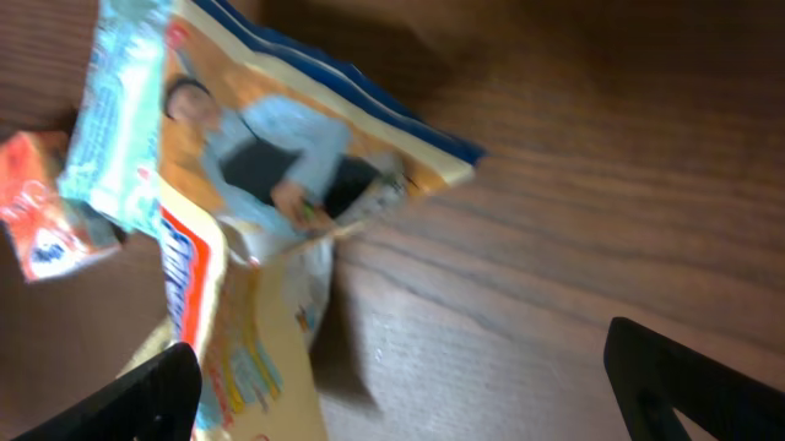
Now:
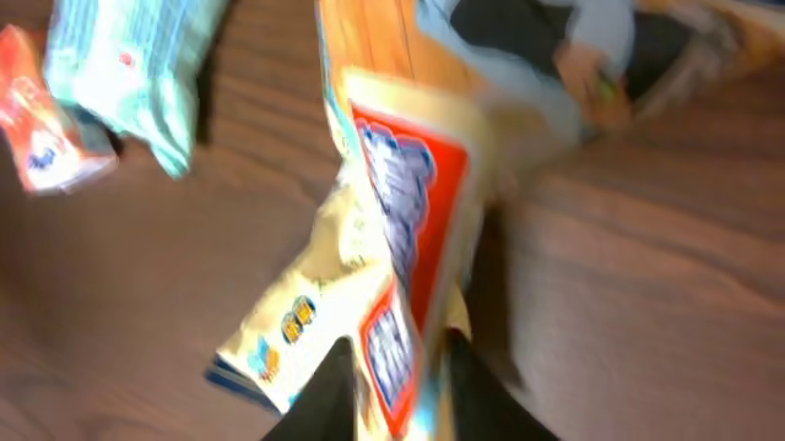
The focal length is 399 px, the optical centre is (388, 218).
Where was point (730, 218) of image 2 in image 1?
[665, 309]
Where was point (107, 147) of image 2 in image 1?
[112, 239]
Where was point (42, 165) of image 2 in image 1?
[47, 259]
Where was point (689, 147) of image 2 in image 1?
[631, 253]
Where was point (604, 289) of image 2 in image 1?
[570, 365]
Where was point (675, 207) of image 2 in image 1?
[623, 300]
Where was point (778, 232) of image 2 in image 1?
[700, 319]
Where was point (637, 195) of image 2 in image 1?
[593, 289]
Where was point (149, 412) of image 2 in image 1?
out of view
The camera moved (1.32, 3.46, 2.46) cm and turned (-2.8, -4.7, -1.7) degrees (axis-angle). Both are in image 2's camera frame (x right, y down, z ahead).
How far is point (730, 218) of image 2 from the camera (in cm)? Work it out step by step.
Match in image 1: (665, 309)
Lens distortion: small
Corrected for the turn = (665, 309) rotated by (2.8, 4.7, 1.7) degrees = (710, 303)
Shift in y = 303 - 218 = 85 px
Pixels from centre = 303 - 218 = 85 px
Depth = (focal length × move down - pixels from centre × move ahead) / shift = (399 × 3.46 - 85 × 2.46) / 85 = (1380.54 - 209.1) / 85 = 1171.44 / 85 = 13.8 cm
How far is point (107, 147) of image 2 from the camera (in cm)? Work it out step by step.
Match in image 1: (112, 239)
Lens distortion: small
Corrected for the turn = (112, 239) rotated by (2.8, 4.7, 1.7) degrees = (158, 212)
Shift in y = 212 - 147 = 65 px
Pixels from centre = 212 - 218 = -6 px
Depth = (focal length × move down - pixels from centre × move ahead) / shift = (399 × 3.46 - (-6) × 2.46) / 65 = (1380.54 - (-14.76)) / 65 = 1395.3 / 65 = 21.5 cm
